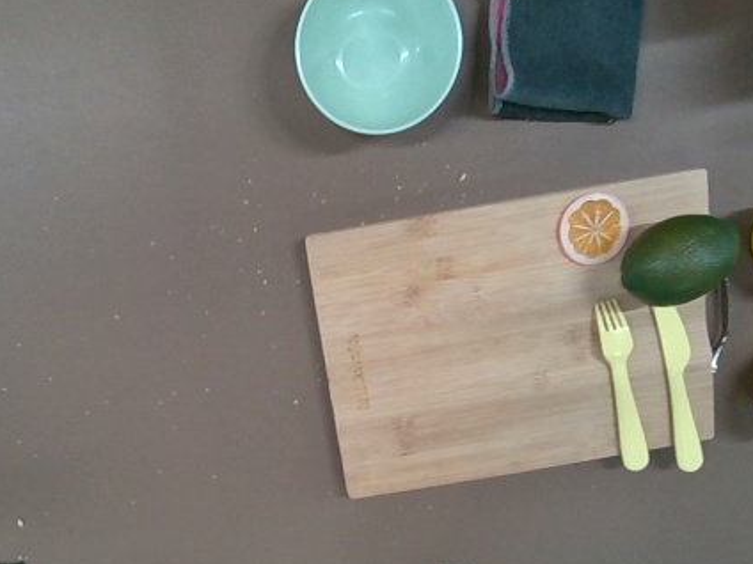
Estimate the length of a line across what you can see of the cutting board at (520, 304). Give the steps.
Physical size ≈ 23.8 cm
Opposite edges: (504, 203), (548, 467)
Size in the image = √((548 - 504)² + (467 - 203)²) = 268 px
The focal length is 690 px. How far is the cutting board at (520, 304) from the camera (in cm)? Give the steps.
Distance = focal length × physical size / size in the image = 690 × 23.8 / 268 = 61.3 cm
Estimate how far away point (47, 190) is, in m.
0.571
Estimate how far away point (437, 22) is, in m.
0.500
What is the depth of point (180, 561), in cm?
65.1
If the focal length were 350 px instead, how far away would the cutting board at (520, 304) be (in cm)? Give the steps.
Distance = focal length × physical size / size in the image = 350 × 23.8 / 268 = 31.1 cm
